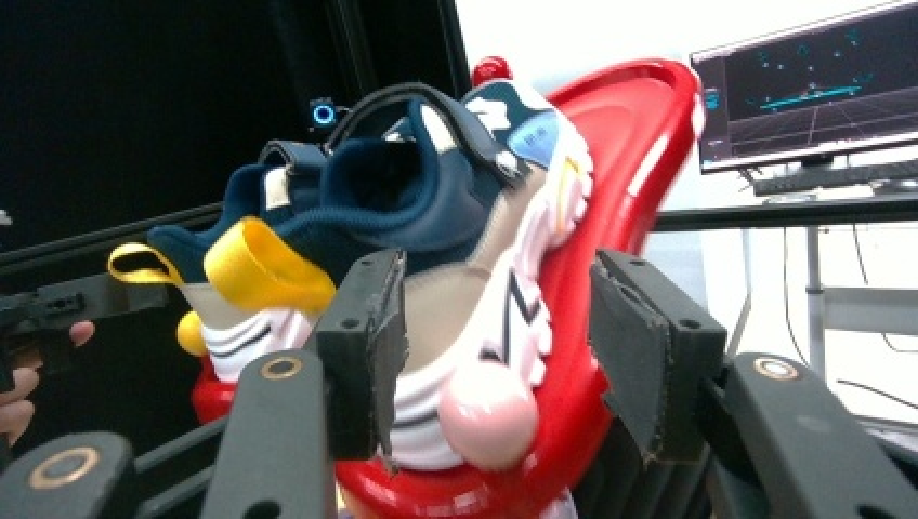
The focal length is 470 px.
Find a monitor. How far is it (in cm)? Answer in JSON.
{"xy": [810, 87], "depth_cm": 126.9}
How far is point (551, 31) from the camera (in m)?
1.537
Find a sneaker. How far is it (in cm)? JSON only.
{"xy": [431, 193], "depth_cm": 16.5}
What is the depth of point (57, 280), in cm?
93.5
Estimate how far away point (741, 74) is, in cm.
132.9
